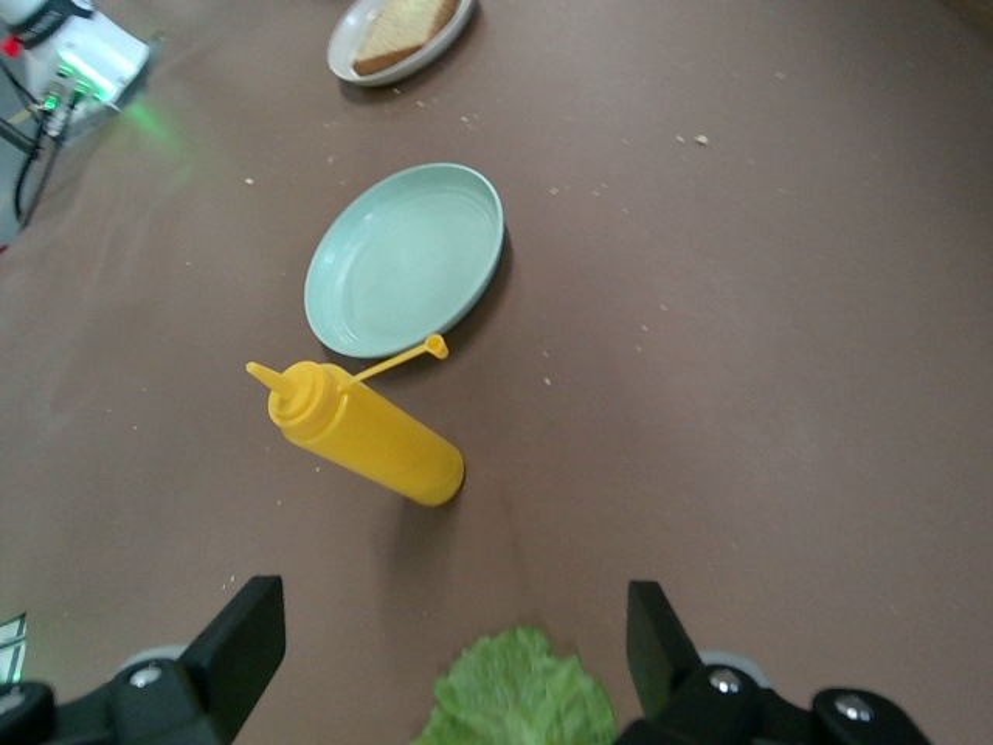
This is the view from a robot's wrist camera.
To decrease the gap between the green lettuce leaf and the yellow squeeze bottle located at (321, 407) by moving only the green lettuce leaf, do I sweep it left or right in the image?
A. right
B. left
B
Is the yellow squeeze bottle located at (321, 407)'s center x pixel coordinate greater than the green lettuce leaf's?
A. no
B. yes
A
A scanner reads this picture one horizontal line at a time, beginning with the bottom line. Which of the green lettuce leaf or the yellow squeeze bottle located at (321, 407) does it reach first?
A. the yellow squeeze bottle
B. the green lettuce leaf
B
